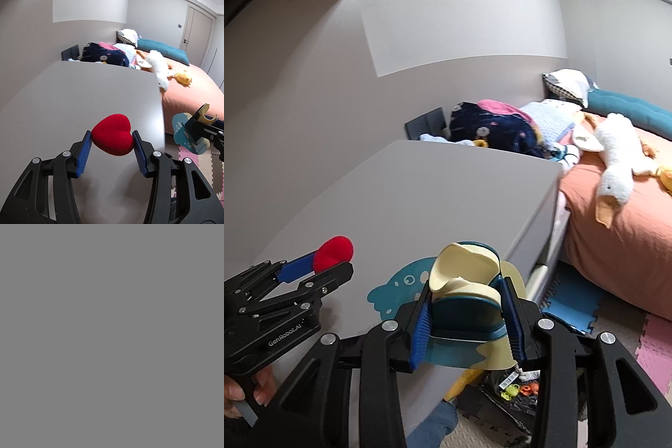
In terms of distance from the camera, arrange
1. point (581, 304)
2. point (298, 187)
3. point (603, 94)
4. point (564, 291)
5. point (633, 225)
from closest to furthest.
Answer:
point (298, 187) → point (633, 225) → point (581, 304) → point (564, 291) → point (603, 94)

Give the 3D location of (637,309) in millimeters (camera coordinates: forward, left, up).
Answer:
(654, -914, -415)

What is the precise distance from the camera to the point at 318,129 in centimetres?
43.0

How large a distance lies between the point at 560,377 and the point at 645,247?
817 millimetres

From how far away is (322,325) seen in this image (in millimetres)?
215

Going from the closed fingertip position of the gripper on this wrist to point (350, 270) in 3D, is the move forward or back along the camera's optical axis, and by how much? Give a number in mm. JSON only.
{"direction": "forward", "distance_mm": 42}

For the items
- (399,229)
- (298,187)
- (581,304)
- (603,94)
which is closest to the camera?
(399,229)

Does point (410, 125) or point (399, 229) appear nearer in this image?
point (399, 229)

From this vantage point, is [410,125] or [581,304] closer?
[410,125]

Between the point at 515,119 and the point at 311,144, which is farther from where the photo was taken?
the point at 515,119

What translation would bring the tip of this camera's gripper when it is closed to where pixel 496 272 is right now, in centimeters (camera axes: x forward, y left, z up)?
(-1.4, -1.3, 1.4)

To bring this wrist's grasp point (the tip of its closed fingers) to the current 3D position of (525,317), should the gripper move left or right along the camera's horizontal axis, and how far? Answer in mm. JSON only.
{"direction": "right", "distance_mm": 18}

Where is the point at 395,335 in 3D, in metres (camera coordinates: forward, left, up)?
(0.072, 0.021, -0.042)

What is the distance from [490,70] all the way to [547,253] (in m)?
0.893

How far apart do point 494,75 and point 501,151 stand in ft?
2.476

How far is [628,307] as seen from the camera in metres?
0.683

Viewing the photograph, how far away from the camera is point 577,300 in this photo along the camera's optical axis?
32.46 inches

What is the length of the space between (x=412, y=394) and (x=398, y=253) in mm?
178

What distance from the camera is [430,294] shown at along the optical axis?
0.349 ft

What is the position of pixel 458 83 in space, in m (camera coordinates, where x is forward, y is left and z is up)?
(0.721, -0.027, 0.569)

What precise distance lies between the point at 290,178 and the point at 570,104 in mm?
1736

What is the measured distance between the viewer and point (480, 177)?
0.362 meters

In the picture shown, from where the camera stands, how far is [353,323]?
0.212 meters

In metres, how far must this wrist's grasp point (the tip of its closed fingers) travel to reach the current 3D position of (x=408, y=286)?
0.042

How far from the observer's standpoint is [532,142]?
568mm

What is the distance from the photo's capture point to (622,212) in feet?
1.863

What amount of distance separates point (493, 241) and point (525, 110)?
92.7 cm
